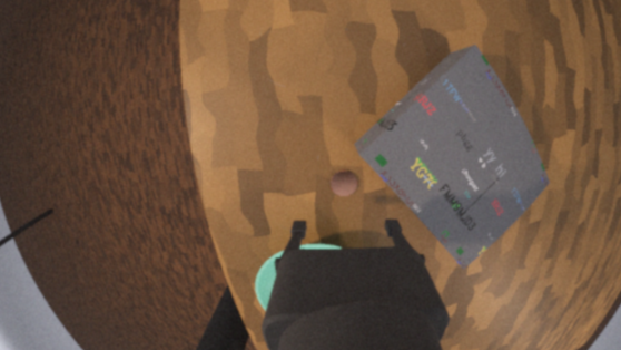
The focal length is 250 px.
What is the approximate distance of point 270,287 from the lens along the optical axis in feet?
0.844

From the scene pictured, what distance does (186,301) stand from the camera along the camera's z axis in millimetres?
1195

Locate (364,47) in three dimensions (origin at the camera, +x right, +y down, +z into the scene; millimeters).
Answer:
(46, -113, 194)

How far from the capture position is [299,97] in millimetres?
212

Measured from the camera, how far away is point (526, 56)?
0.563 feet

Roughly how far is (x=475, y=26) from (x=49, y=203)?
2.450 m

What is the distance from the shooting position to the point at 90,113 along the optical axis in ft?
2.978

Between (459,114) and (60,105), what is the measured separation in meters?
1.846

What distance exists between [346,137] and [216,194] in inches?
5.73

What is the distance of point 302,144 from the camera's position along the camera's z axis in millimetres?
225

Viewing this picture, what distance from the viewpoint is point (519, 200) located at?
17.3 cm

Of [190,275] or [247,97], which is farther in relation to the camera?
[190,275]

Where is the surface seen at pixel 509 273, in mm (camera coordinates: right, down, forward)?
(282, 142, 251)

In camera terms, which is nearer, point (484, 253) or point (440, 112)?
point (440, 112)

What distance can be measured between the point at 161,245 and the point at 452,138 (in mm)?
1329

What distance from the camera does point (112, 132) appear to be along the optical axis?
0.926 meters

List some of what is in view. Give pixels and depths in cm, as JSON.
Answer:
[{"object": "coin", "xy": [344, 183], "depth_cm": 23.0}, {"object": "box", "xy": [457, 155], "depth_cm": 16.8}]

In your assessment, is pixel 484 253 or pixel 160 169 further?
pixel 160 169
